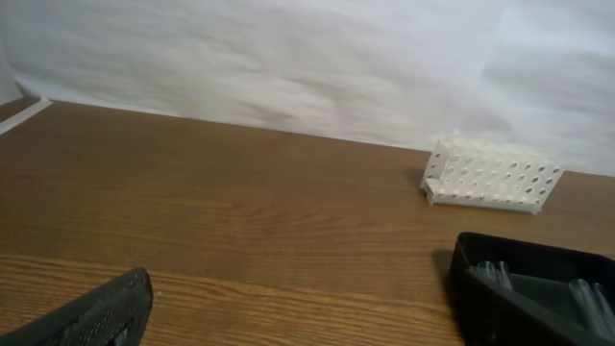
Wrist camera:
1. For alignment with the tubes at pixel (583, 294), what lateral step should the arm take?
A) right 0.30 m B) left 0.30 m
A
2. How far is the tubes at pixel (583, 294) in front of your fingers, counting only the gripper's forward direction?
A) 0.04 m B) 0.40 m C) 0.08 m D) 0.18 m
D
3. What's the image-vertical offset of the tubes at pixel (583, 294) from the gripper's line in the wrist camera?
A) up 0.19 m B) down 0.19 m
B
